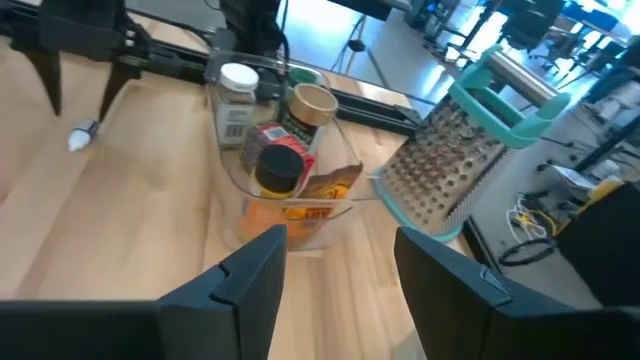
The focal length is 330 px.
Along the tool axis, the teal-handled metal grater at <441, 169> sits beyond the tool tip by 32 centimetres.
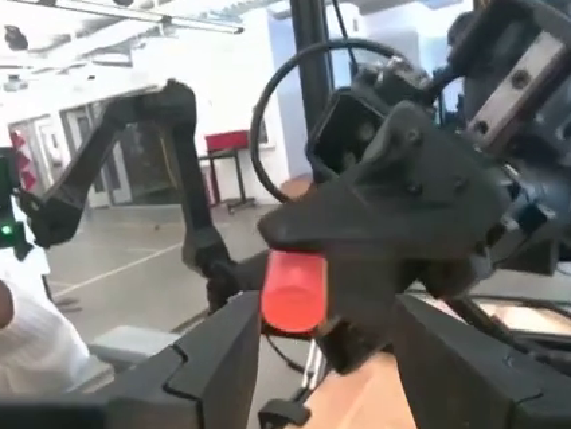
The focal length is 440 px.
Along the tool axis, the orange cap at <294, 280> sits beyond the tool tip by 2 centimetres.
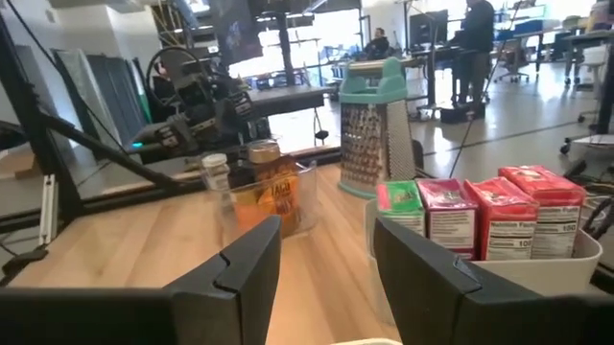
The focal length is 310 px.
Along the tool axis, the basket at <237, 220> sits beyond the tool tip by 33 centimetres.
